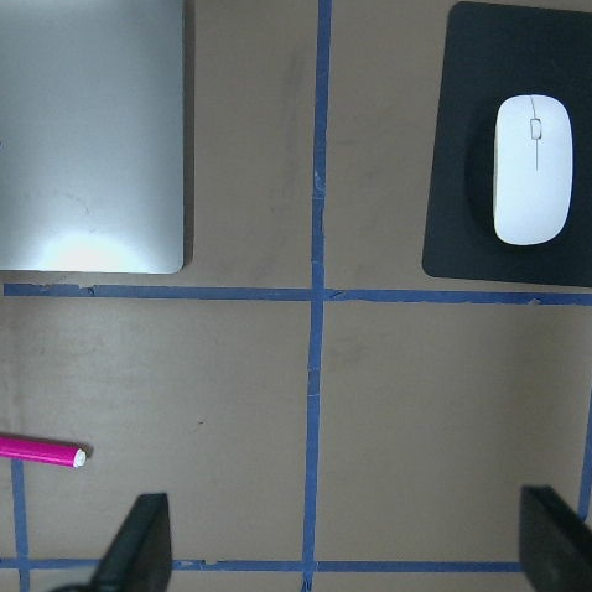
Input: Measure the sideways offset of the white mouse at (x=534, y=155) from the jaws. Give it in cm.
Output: Compared with the fingertips, the white mouse at (x=534, y=155) sits off to the side by 16.1 cm right.
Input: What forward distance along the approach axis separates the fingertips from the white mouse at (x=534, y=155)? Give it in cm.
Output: The white mouse at (x=534, y=155) lies ahead of the gripper tips, along the gripper axis, by 27.6 cm.
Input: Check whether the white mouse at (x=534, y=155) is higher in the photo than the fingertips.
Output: Yes.
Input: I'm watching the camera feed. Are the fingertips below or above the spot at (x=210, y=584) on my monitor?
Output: In the shot, the fingertips are above the spot at (x=210, y=584).
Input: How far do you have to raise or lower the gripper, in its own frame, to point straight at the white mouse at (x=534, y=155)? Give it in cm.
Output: The up/down offset of the white mouse at (x=534, y=155) from the tool axis, in the gripper frame, is 13.6 cm up.
